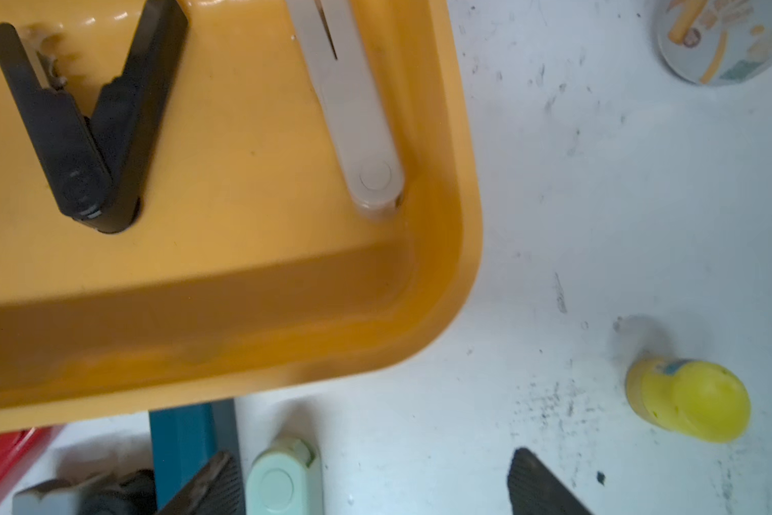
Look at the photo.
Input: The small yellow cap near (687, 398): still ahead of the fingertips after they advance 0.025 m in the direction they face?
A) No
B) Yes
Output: B) Yes
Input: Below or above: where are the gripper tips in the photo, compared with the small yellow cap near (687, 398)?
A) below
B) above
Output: A) below
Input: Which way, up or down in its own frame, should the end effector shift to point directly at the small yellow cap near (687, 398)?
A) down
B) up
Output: A) down
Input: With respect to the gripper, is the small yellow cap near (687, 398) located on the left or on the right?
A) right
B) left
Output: A) right
